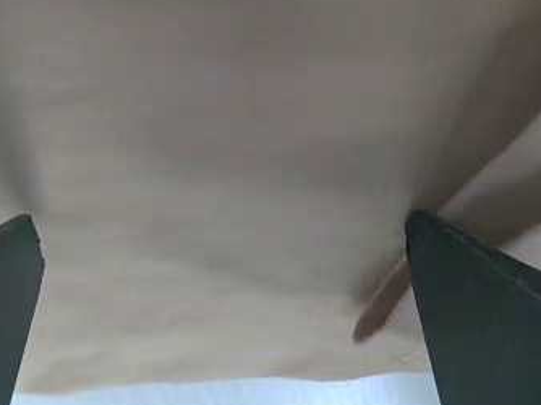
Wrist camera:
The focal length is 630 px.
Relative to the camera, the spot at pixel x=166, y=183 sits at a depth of 151 millimeters.
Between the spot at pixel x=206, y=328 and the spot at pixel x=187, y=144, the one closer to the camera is the spot at pixel x=187, y=144.
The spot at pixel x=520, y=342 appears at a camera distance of 97 millimeters.
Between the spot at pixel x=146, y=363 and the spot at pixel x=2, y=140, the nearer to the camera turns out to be the spot at pixel x=2, y=140.
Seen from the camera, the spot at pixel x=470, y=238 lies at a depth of 127 millimeters.
